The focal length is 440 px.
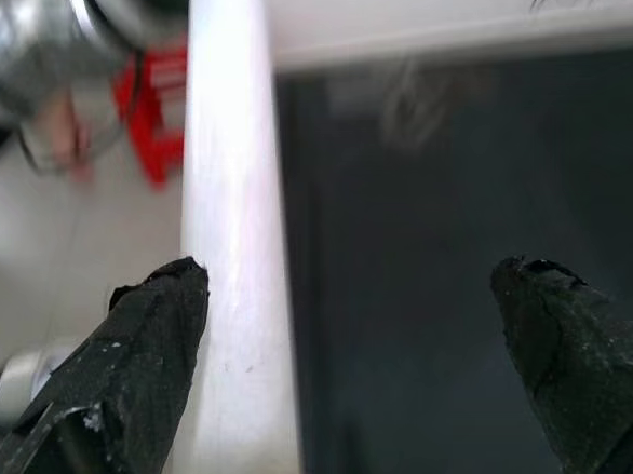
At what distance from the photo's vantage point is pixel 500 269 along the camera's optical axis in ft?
0.330

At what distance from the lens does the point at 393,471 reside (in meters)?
0.207

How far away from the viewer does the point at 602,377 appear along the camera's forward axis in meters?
0.066

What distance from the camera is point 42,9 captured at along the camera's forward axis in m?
0.236

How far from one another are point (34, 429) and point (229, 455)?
0.049m

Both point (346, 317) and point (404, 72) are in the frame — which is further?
point (404, 72)

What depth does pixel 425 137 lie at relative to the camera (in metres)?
0.341

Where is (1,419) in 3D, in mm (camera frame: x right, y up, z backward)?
(-275, -160, -379)

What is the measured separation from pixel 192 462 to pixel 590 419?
0.079 meters

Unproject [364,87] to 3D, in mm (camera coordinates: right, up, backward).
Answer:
(43, 134, -387)

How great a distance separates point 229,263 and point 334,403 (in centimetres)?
13.5

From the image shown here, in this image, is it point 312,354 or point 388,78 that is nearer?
point 312,354

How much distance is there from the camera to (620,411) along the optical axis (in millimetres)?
63

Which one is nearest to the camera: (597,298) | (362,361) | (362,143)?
(597,298)

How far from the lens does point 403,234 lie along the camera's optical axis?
0.948 ft

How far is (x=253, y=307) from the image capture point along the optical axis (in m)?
0.119

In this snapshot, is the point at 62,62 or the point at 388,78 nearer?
the point at 62,62

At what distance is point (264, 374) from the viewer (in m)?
0.109

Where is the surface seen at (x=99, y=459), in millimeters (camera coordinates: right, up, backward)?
(-30, -31, -61)

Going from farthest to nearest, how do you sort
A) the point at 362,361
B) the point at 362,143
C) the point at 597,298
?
the point at 362,143
the point at 362,361
the point at 597,298

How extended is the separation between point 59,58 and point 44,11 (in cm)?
2.6

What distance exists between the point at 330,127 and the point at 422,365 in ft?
0.686

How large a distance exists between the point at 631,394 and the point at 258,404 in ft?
0.244
